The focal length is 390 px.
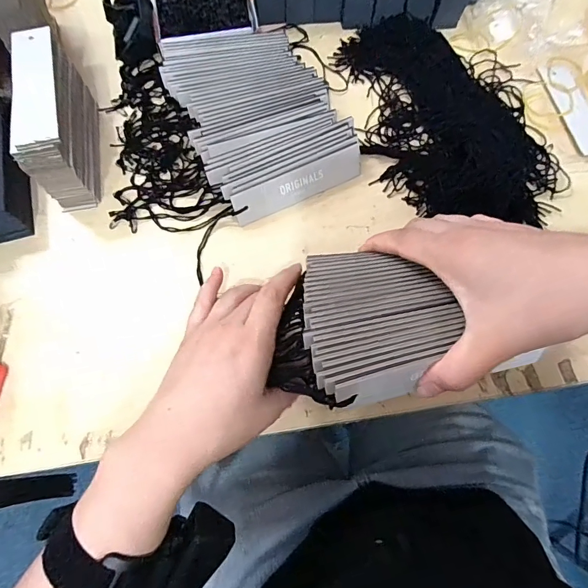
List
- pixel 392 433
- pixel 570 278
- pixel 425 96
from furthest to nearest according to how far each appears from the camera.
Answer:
1. pixel 392 433
2. pixel 425 96
3. pixel 570 278

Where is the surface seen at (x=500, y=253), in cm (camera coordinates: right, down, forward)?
(10.6, -2.1, 20.3)

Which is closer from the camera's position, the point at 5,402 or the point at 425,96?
the point at 5,402

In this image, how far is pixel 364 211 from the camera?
0.365 metres

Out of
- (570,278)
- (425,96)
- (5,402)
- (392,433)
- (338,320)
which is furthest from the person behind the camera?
(392,433)

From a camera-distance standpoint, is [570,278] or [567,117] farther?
[567,117]

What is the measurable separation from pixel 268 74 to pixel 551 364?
0.367 metres

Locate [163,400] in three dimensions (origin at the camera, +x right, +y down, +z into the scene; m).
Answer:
(-0.080, 0.065, 0.240)

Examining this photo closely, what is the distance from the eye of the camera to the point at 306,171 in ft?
1.158

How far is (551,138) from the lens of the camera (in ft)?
1.310

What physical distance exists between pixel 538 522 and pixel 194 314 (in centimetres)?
40.0

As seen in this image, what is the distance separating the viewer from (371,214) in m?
0.363

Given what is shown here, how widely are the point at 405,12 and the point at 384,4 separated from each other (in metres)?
0.026

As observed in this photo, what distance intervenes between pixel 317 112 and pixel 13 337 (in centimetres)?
32.7

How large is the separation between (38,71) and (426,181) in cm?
34.0

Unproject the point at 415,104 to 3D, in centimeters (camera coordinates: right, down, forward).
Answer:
(12.4, -19.5, 40.4)

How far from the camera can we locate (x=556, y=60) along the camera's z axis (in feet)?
1.468

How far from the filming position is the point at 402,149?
0.387 metres

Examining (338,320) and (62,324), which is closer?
(338,320)

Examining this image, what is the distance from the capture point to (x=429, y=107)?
397 mm

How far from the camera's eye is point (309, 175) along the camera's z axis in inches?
13.97

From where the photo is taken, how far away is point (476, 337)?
200 mm
